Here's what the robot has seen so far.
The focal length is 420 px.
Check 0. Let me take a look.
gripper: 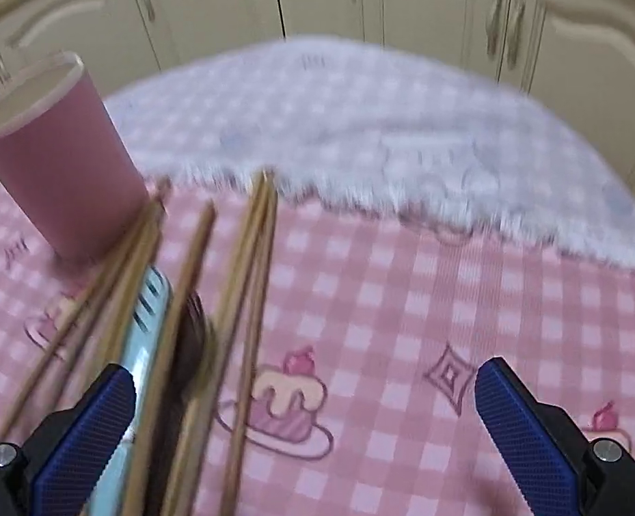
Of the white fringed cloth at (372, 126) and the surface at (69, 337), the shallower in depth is the surface at (69, 337).
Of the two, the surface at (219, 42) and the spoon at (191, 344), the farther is the surface at (219, 42).
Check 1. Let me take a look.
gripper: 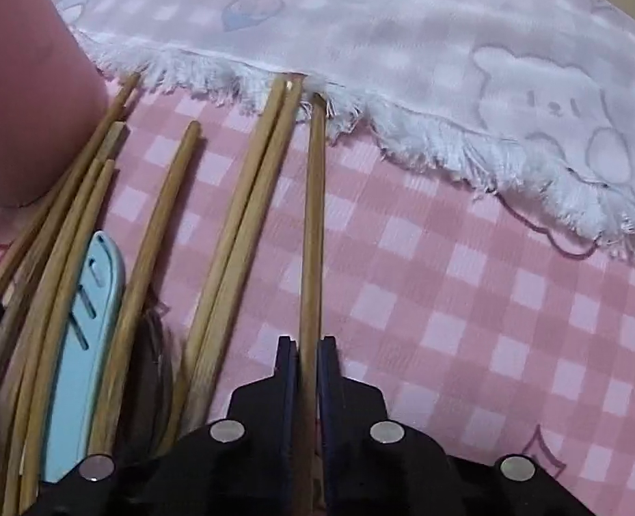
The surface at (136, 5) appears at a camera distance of 18.4 centimetres.
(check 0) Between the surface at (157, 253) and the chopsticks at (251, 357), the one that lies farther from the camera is the surface at (157, 253).
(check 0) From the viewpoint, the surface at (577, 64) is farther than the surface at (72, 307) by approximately 31.5 centimetres.
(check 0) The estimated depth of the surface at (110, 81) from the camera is 103.1 centimetres.
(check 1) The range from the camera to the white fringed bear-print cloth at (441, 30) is 16.6 centimetres.
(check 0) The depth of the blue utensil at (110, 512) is 15.1 centimetres.
